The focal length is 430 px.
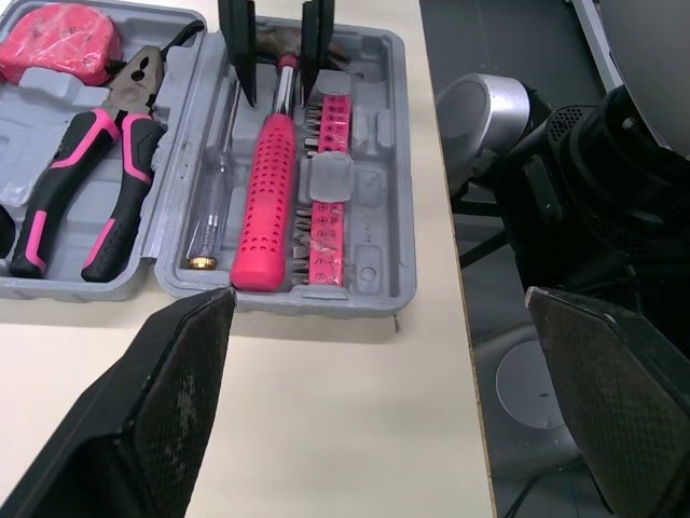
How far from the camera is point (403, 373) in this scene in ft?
0.65

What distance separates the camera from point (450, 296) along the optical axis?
0.22 metres

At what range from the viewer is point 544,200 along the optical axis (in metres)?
0.29

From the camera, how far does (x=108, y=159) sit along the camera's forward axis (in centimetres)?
22.6

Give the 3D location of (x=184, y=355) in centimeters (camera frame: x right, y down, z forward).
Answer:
(-2.7, 1.6, 7.0)

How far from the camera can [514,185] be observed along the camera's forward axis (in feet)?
1.07

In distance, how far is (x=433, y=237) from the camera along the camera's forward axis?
0.23 m

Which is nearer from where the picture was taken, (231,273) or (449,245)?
(231,273)

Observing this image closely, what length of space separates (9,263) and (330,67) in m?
0.20

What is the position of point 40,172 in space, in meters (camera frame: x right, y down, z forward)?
(-0.151, -0.043, 0.207)

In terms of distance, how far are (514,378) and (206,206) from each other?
21.7 cm

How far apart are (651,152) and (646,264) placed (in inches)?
2.78

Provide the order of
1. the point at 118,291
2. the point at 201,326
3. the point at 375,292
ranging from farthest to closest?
the point at 375,292 → the point at 118,291 → the point at 201,326

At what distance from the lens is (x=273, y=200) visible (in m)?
0.21

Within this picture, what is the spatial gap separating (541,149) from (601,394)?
0.27 m

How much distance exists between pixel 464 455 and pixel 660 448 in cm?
13.7

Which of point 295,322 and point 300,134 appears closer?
point 295,322

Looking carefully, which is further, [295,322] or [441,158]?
[441,158]

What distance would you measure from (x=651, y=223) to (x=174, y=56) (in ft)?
1.00

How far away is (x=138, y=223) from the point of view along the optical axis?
0.20m

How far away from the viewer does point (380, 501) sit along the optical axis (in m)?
0.17

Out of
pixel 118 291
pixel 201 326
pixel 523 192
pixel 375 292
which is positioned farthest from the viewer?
pixel 523 192

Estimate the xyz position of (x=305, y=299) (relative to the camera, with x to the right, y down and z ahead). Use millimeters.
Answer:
(-18, 17, 185)
